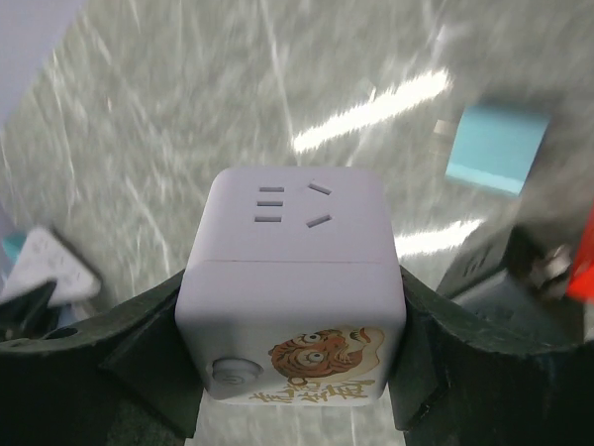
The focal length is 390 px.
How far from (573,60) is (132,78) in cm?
37.4

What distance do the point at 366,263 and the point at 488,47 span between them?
0.584ft

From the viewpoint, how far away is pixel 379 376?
4.22 inches

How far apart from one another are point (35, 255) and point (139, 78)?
1.350 feet

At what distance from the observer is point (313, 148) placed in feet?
0.992

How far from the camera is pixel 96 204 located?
542 millimetres

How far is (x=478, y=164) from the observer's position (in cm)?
21.2

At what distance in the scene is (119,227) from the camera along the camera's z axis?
0.531 metres

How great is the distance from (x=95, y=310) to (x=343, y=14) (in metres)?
0.653

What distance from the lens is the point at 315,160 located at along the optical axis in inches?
12.05

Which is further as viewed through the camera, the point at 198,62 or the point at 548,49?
the point at 198,62

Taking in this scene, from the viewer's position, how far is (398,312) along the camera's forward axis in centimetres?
9.2

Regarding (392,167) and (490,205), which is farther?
(392,167)

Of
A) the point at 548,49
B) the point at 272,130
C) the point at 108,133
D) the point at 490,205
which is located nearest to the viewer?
the point at 548,49

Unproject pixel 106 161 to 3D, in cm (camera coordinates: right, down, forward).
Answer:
(-23.4, -7.6, 48.2)

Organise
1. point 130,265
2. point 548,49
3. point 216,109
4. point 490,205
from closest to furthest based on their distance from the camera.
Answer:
point 548,49 → point 490,205 → point 216,109 → point 130,265

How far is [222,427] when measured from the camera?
0.601 m

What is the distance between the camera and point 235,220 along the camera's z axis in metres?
0.109

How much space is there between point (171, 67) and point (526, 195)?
1.014 feet

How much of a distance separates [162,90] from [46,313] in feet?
1.477

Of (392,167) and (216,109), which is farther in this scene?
(216,109)

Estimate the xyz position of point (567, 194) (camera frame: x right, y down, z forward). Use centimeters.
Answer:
(15.6, -1.6, 21.6)

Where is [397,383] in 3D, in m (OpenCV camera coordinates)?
(0.029, 0.046, 0.110)
